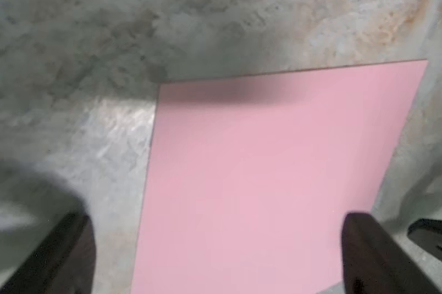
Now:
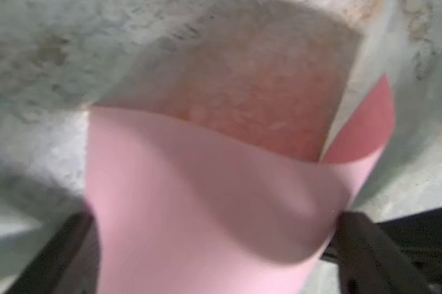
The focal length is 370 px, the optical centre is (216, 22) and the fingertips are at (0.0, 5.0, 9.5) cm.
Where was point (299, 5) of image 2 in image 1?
[351, 3]
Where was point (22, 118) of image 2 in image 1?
[113, 82]
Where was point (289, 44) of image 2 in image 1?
[340, 40]
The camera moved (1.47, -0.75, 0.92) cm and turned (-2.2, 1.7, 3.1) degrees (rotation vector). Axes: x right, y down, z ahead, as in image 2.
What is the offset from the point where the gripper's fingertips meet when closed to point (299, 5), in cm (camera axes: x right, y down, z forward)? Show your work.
Same point in image 1: (351, 3)
Lens distortion: small
Without the rotation = (351, 3) rotated by (2.2, -1.7, -3.1) degrees = (337, -18)
Shift in x = 337 - 299 = 38 px
Pixels from centre = 337 - 216 = 121 px
Depth = (focal length * move right - pixels from centre * move ahead) / shift = (370 * 1.47 - 121 * 0.92) / 38 = (543.9 - 111.32) / 38 = 432.58 / 38 = 11.4 cm
Right of the camera = (x - centre x) * depth / focal length = (299 - 216) * 11.4 / 370 = 2.6 cm
Down from the camera = (y - centre y) * depth / focal length = (5 - 22) * 11.4 / 370 = -0.5 cm
Offset = (right, down, depth) - fingertips = (2.6, -0.5, 11.4) - (0.0, 5.0, 9.5) = (2.6, -5.5, 1.9) cm
Would the fingertips close on that exact spot? no
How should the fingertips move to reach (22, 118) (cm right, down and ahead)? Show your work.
Same point in image 1: (113, 82)
Lens distortion: small
Without the rotation = (113, 82) rotated by (2.2, -1.7, -3.1) degrees = (105, 74)
Shift in x = 105 - 22 = 83 px
Pixels from centre = 105 - 216 = -111 px
Depth = (focal length * move right - pixels from centre * move ahead) / shift = (370 * 1.47 - (-111) * 0.92) / 83 = (543.9 - (-102.12)) / 83 = 646.02 / 83 = 7.8 cm
Right of the camera = (x - centre x) * depth / focal length = (22 - 216) * 7.8 / 370 = -4.1 cm
Down from the camera = (y - centre y) * depth / focal length = (118 - 22) * 7.8 / 370 = 2.0 cm
Offset = (right, down, depth) - fingertips = (-4.1, 2.0, 7.8) - (0.0, 5.0, 9.5) = (-4.1, -3.0, -1.7) cm
Would the fingertips close on that exact spot? no
